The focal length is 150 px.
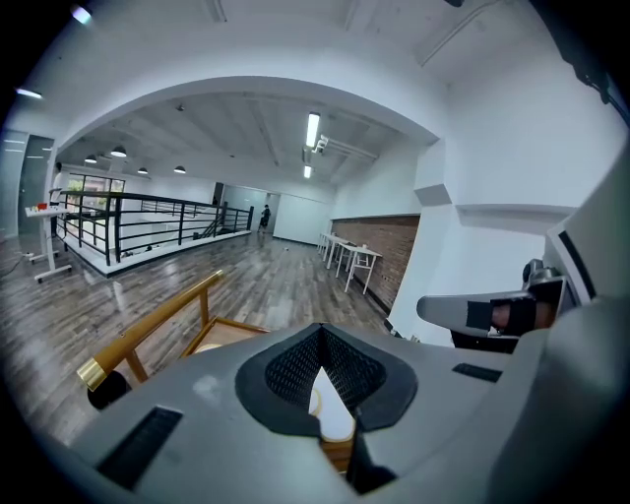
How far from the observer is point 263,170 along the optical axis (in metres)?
4.783

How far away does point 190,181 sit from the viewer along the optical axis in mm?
3731

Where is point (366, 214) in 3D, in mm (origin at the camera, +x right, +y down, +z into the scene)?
(1019, -797, 3022)

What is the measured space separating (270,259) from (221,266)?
1.196 metres

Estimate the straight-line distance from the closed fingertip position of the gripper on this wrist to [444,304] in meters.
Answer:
0.106

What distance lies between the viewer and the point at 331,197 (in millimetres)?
5655

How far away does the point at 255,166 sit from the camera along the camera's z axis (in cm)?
467.0

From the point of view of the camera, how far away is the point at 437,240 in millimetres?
1176

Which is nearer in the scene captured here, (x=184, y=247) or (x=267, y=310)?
(x=267, y=310)

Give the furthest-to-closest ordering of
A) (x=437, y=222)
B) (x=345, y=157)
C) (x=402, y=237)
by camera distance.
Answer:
(x=345, y=157) → (x=402, y=237) → (x=437, y=222)

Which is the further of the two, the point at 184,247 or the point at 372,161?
the point at 372,161

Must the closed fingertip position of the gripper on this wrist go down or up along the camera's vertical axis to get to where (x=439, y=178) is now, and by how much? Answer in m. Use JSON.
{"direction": "up", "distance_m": 0.713}

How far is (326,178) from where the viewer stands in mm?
5415

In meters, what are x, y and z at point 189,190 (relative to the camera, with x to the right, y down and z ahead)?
(-4.223, -2.020, 3.821)

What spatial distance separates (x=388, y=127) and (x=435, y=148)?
1.597 metres

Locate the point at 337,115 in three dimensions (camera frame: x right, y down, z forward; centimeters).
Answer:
(34.1, -246.0, 213.8)

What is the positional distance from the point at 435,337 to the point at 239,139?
6.238 meters

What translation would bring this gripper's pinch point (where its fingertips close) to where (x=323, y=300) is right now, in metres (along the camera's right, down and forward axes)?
(0.064, 0.626, 1.909)

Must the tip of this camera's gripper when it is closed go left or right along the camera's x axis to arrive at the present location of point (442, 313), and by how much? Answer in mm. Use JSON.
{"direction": "right", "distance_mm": 104}

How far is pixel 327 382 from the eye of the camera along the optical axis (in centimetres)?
24.7

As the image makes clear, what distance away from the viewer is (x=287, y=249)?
4907 millimetres

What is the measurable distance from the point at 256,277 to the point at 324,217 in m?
4.105

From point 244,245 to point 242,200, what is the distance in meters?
1.921

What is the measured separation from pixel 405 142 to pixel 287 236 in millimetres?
4714

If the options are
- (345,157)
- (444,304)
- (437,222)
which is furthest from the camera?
(345,157)

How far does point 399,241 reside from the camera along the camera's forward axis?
6.747ft

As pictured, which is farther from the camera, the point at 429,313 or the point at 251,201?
the point at 251,201
